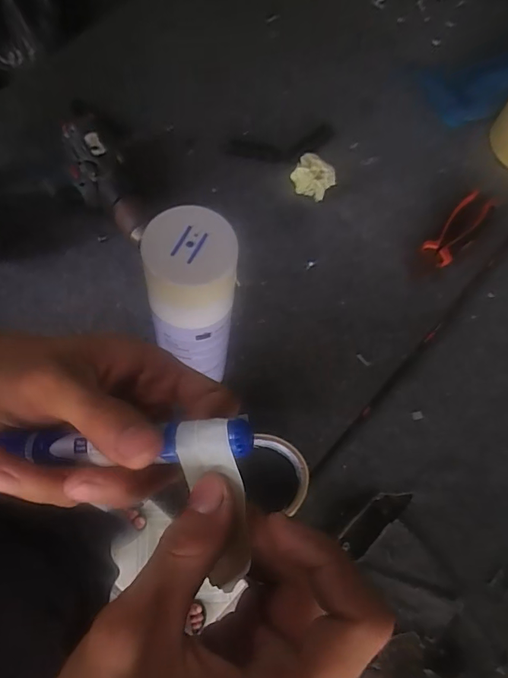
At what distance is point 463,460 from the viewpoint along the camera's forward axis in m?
0.467

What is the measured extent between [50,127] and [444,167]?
479 mm

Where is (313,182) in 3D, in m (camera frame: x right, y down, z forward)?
(0.064, -0.172, 0.572)

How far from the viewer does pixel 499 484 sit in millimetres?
457

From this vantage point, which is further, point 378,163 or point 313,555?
point 378,163

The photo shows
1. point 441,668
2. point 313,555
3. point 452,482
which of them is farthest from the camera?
point 452,482

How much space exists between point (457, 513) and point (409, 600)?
98 mm

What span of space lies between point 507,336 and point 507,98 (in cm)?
32.0

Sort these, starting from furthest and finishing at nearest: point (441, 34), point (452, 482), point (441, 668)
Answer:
1. point (441, 34)
2. point (452, 482)
3. point (441, 668)

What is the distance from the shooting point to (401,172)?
620mm

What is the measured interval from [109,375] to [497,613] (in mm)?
429

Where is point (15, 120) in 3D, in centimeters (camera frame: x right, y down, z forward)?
(-30.5, -26.7, 60.7)

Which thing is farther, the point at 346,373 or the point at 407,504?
the point at 346,373

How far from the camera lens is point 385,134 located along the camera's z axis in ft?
2.104

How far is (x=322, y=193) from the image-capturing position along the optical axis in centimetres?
58.1

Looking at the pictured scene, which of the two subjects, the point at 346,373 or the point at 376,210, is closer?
the point at 346,373

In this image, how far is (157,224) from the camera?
12.08 inches

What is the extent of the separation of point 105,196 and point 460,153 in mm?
437

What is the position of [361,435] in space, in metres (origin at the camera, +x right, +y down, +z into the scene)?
(0.108, 0.103, 0.465)

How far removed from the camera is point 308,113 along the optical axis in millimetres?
642

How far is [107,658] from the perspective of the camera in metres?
0.127

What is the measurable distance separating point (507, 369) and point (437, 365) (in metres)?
0.077

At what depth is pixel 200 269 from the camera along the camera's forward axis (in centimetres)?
29.2
